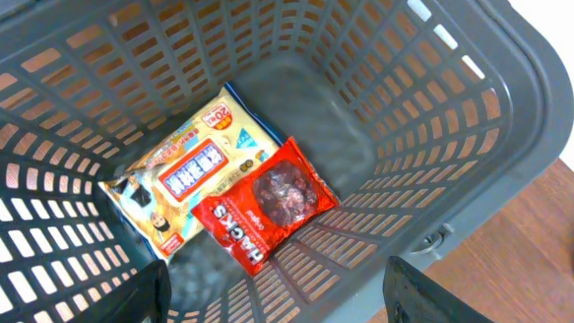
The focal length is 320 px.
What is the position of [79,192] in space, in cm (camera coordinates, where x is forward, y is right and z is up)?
(37.1, -24.7, -3.7)

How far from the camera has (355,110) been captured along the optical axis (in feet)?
1.489

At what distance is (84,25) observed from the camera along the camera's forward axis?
240mm

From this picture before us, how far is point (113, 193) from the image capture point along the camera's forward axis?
384mm

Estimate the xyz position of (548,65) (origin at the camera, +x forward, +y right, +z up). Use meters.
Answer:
(0.230, 0.186, 0.068)

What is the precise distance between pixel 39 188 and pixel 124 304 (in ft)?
1.054

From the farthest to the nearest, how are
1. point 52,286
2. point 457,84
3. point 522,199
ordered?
1. point 522,199
2. point 457,84
3. point 52,286

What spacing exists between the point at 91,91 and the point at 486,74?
35.0cm

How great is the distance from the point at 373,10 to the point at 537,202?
44.0 cm

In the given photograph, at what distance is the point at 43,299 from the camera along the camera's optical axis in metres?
0.235

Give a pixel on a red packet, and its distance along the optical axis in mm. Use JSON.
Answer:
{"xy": [263, 207], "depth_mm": 408}

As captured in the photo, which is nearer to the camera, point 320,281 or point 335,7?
point 320,281

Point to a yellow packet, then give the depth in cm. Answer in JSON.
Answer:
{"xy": [195, 172], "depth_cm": 40.8}

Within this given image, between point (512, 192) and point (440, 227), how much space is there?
0.056m

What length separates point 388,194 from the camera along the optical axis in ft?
1.101

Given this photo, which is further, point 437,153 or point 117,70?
point 437,153

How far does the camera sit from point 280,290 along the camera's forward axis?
0.287m

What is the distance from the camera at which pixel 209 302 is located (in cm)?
39.8

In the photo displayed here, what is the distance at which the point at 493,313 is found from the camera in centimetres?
48.1
